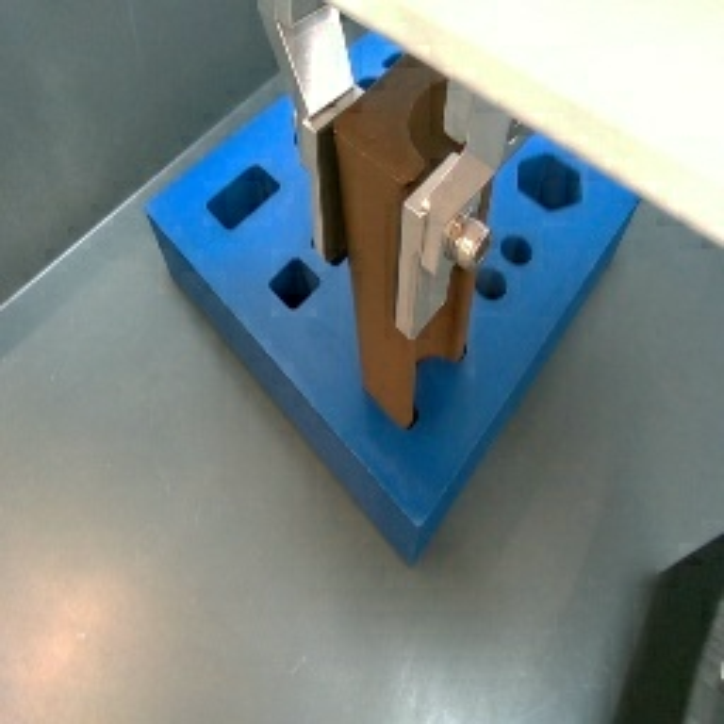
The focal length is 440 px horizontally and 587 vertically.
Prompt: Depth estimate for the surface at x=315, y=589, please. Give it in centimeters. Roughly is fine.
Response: 23

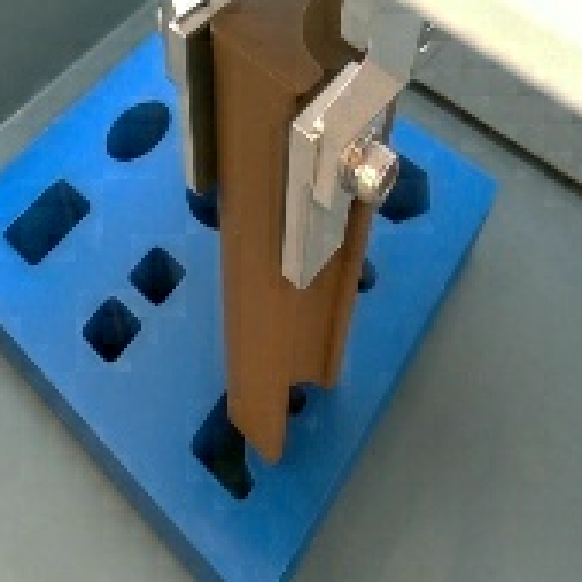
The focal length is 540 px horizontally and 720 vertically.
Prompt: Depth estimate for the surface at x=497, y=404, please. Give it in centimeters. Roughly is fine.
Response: 32

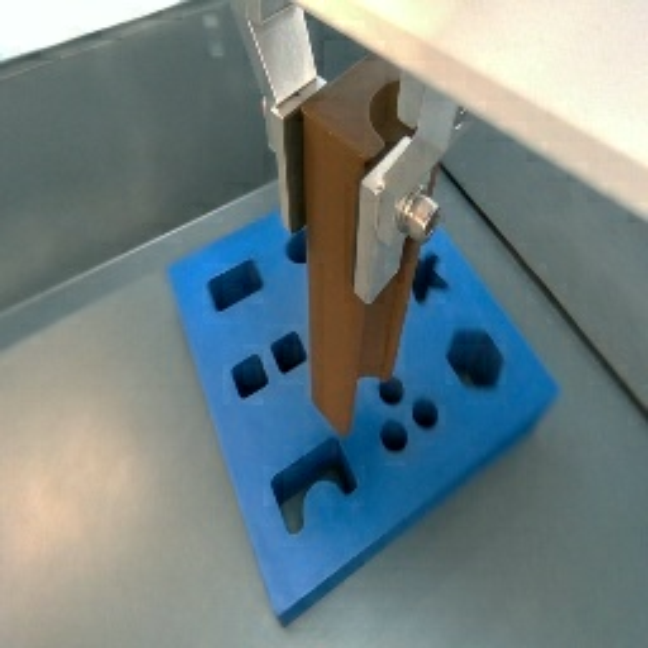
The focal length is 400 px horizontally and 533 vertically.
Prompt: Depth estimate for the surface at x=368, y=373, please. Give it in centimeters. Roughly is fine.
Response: 21

